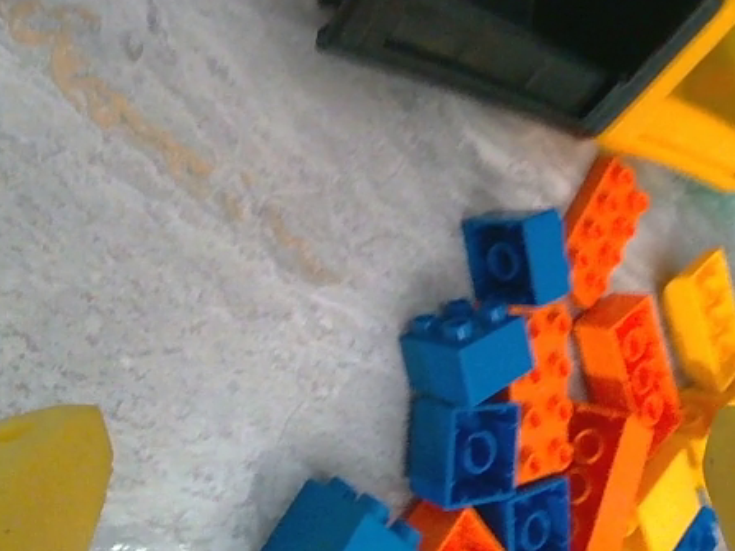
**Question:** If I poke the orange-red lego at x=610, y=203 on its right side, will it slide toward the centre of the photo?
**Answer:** Yes.

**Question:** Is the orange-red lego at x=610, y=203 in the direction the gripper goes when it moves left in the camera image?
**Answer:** No.

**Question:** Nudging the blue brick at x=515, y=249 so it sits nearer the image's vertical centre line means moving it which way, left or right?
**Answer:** Left.

